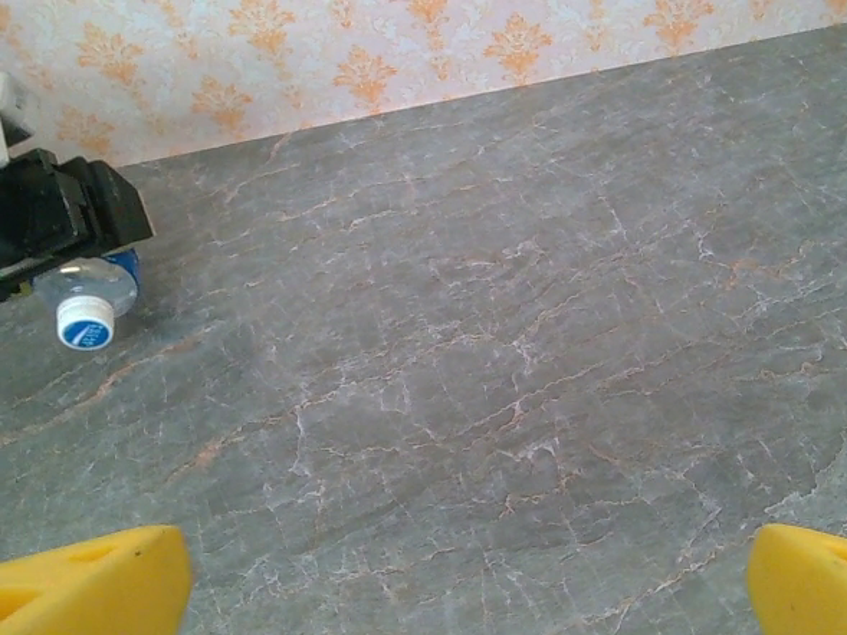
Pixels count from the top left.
Relative to my fingertips, how far to the side is the blue label at [84, 334], in meters? A rough figure will do.
0.24 m left.
how far r the fingers from the bottle
Use meters. A rough figure will do.
0.37 m.
From this vantage point, how far off is the blue label at [84, 334], in meters? A rough figure will do.
0.36 m.
